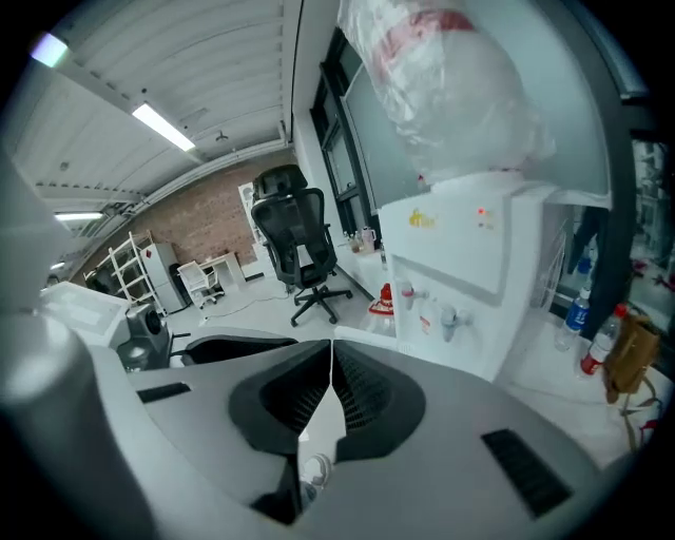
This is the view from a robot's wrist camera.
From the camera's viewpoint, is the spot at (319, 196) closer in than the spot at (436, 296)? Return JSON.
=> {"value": false}
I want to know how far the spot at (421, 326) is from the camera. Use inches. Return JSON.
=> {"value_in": 14.0}
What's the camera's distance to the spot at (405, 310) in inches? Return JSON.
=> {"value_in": 15.3}
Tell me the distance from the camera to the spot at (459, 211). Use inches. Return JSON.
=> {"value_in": 5.8}
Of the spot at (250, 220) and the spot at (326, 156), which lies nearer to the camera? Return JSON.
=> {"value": "spot at (326, 156)"}
